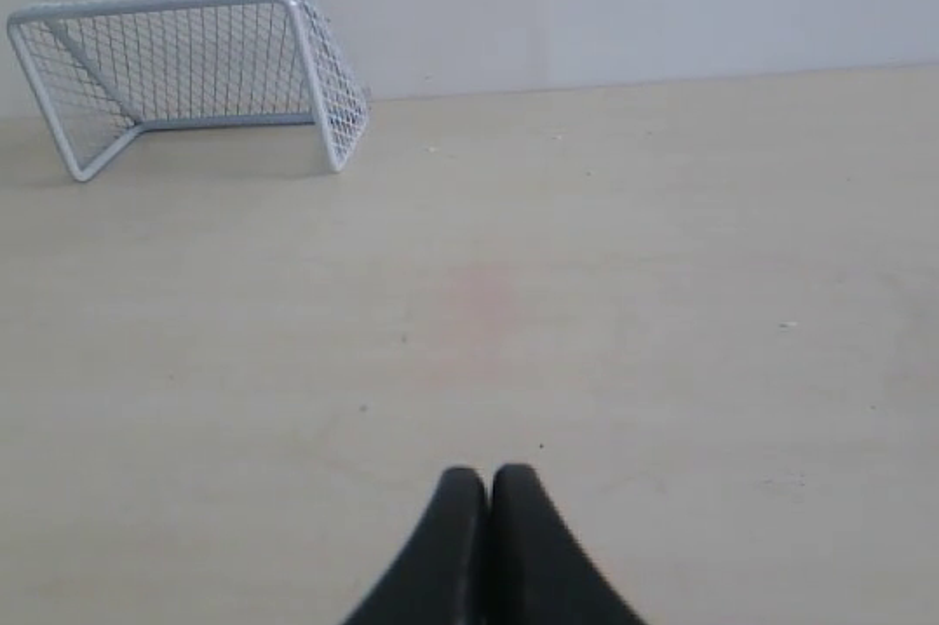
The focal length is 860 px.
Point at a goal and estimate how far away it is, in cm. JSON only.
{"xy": [187, 73], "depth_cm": 65.0}
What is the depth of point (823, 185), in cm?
49.8
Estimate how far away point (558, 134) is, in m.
0.591
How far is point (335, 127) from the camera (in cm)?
58.1
